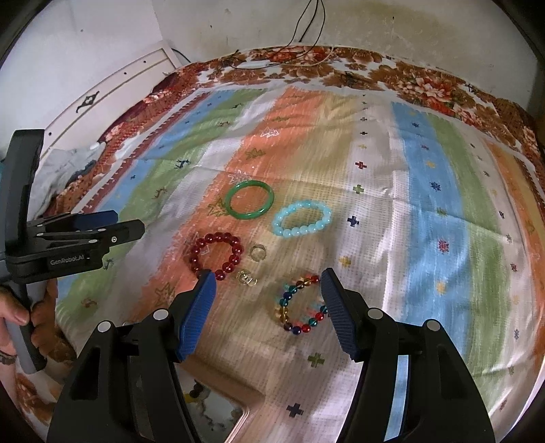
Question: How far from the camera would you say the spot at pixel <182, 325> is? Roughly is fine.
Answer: 70 mm

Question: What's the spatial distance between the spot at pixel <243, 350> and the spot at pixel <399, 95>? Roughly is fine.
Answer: 747 mm

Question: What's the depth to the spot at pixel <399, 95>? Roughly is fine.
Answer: 477 mm

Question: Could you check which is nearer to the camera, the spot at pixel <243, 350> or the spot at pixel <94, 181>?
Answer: The spot at pixel <243, 350>

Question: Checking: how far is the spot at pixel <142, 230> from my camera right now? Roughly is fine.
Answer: 170 mm

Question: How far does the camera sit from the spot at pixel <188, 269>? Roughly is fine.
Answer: 255 mm

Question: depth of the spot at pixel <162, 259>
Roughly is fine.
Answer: 265 mm

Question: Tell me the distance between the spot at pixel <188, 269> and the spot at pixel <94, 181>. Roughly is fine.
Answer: 488 mm

